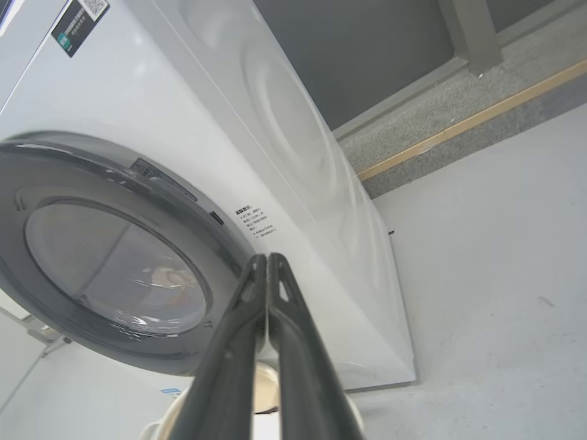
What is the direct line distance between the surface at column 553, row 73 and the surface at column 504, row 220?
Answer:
around 450 mm
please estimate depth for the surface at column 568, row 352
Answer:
around 486 mm
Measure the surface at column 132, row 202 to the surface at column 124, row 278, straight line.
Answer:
around 322 mm
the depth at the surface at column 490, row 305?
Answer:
around 605 mm
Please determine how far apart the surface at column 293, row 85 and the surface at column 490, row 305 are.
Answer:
around 574 mm
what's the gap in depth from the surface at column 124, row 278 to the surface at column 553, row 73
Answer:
around 248 mm
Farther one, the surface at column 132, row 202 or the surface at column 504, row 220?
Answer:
the surface at column 504, row 220
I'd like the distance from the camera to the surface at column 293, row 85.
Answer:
around 591 mm
